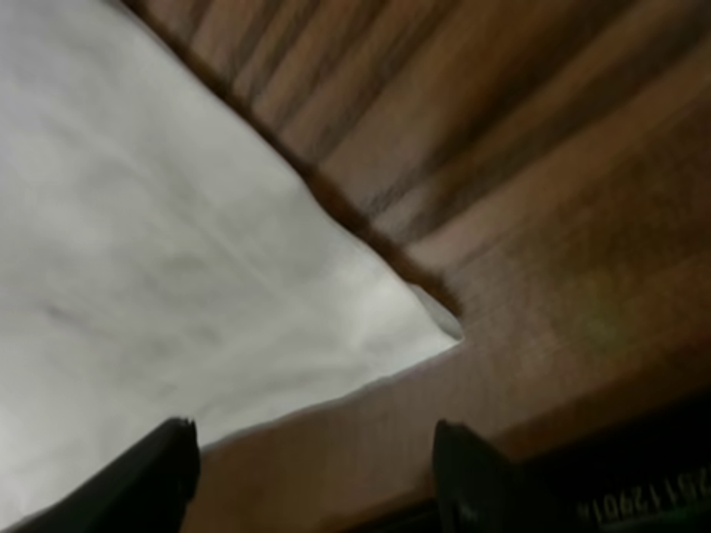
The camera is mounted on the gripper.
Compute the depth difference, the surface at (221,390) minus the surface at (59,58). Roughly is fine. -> Subtracting the depth of the surface at (59,58) from that of the surface at (221,390) gives 72 mm.
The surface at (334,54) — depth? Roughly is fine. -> The distance from the camera to the surface at (334,54) is 81 mm.
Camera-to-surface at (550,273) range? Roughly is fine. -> Looking through the camera, the surface at (550,273) is about 112 mm away.
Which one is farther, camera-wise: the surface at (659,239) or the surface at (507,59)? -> Of the surface at (659,239) and the surface at (507,59), the one with the larger depth is the surface at (659,239).
